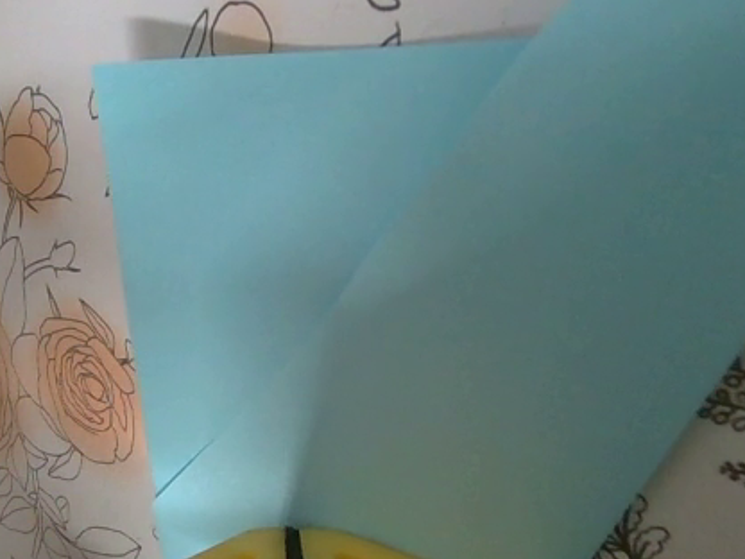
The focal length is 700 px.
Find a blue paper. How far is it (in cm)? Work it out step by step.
Pixel: (529, 337)
Endpoints: (441, 166), (710, 385)
Apparent size = √((710 - 441)² + (385 - 166)²) = 347 px
Physical size ≈ 3.0 cm
Depth = focal length · physical size / apparent size = 700 · 3.0 / 347 = 6.1 cm
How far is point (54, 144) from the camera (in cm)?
10.5
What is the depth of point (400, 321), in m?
0.074
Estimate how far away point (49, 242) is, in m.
0.112
